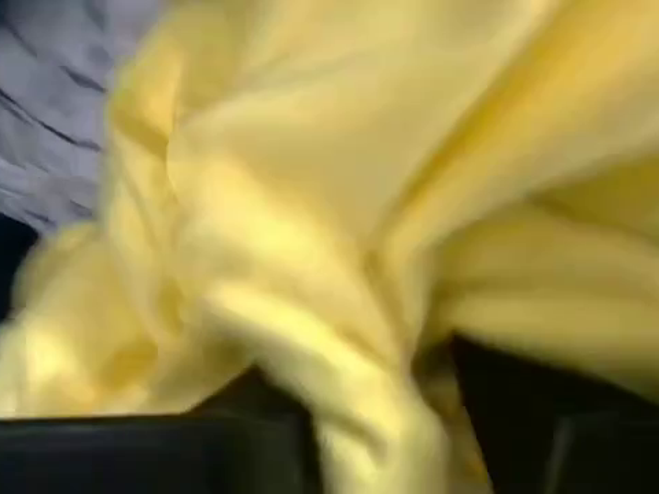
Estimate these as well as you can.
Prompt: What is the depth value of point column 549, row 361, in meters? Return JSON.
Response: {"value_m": 0.073}

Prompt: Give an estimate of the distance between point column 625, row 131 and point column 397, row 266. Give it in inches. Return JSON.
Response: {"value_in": 1.9}

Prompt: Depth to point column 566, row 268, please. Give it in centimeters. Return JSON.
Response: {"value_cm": 8.0}

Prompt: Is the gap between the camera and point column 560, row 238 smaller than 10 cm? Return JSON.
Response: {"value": true}

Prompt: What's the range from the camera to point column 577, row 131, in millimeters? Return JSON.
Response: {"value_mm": 78}

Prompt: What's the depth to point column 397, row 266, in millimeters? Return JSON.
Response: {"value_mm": 81}

